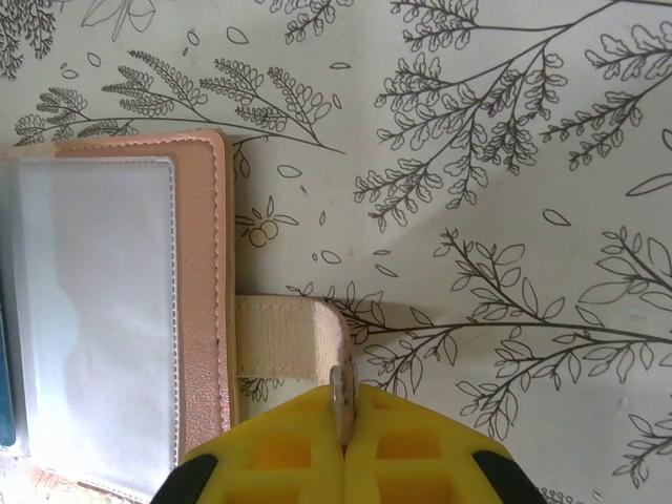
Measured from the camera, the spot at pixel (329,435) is 6.9 cm away.
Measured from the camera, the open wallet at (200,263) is 10.2 cm away.
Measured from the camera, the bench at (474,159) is 8.8 cm away.
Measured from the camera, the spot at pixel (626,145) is 7.9 cm away.
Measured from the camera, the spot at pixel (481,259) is 8.9 cm away.
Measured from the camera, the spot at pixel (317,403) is 8.1 cm away.
